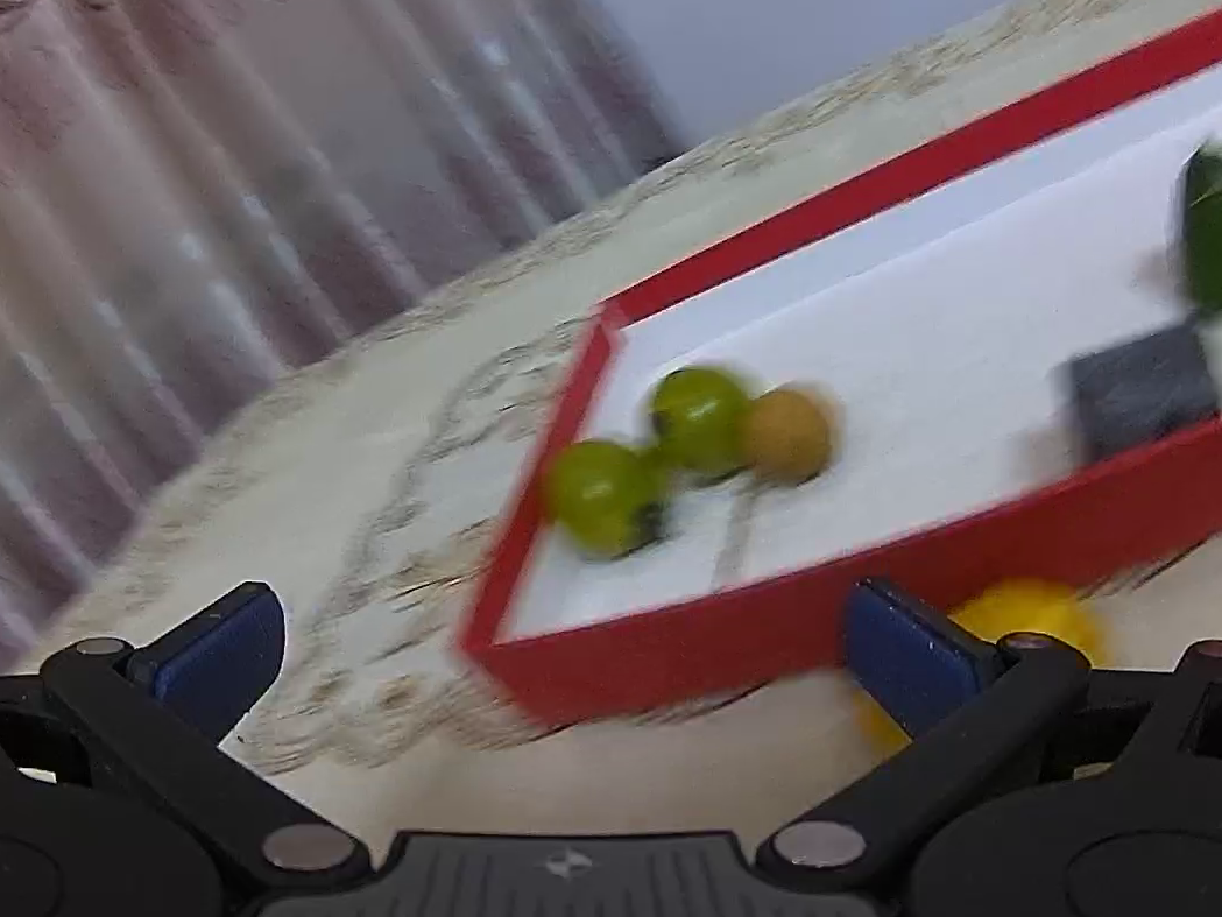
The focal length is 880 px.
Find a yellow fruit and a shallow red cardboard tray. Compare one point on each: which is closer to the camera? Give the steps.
Yellow fruit: pixel (790, 423), depth ≈ 22.5 cm
Shallow red cardboard tray: pixel (1152, 502), depth ≈ 13.0 cm
Compare the depths: 13.0 < 22.5
Answer: shallow red cardboard tray
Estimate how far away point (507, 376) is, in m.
0.456
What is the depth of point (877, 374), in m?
0.254
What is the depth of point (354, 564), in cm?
37.0
